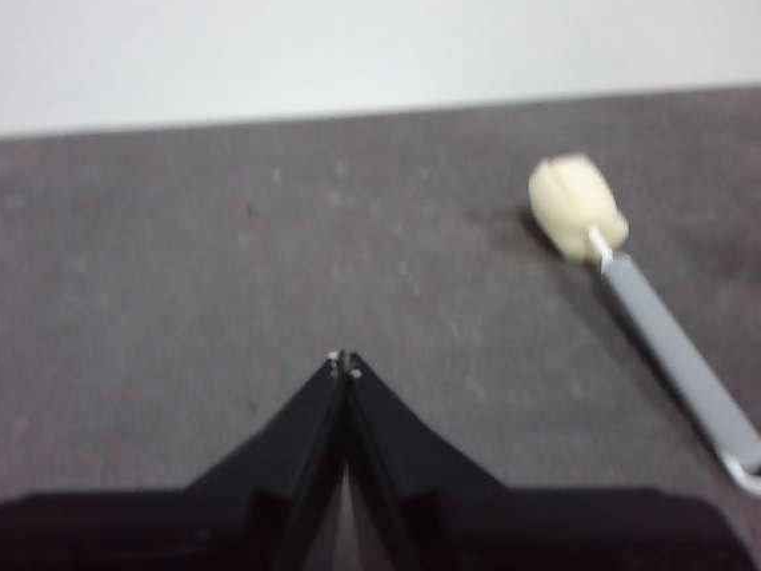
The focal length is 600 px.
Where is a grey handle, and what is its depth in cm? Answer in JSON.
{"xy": [736, 438], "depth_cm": 26.9}
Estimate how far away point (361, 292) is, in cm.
40.0
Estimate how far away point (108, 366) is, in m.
0.339
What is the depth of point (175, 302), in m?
0.395
